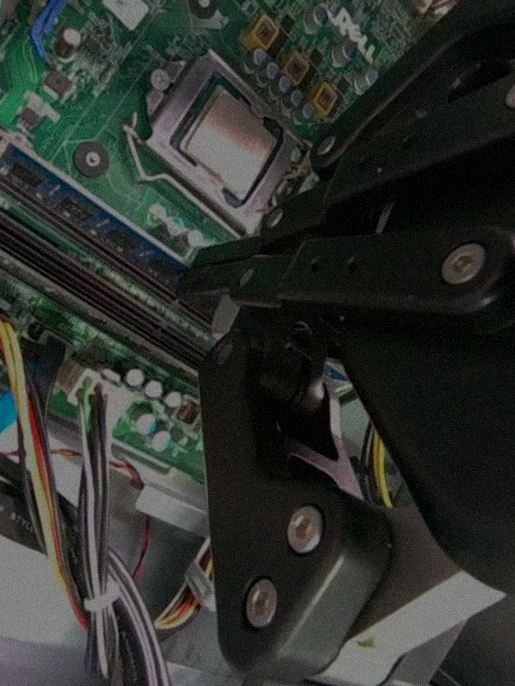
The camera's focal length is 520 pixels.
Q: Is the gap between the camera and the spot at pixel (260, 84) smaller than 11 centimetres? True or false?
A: False
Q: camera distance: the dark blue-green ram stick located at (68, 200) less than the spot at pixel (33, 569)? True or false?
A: True
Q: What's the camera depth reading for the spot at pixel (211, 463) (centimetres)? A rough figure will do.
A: 10 centimetres
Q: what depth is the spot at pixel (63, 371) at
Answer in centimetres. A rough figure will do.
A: 17 centimetres
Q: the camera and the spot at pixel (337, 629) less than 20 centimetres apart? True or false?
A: True
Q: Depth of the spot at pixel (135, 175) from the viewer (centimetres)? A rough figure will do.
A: 18 centimetres
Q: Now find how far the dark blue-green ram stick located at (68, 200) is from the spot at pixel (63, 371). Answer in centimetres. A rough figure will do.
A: 6 centimetres
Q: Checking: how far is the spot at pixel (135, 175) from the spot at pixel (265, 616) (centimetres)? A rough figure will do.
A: 15 centimetres
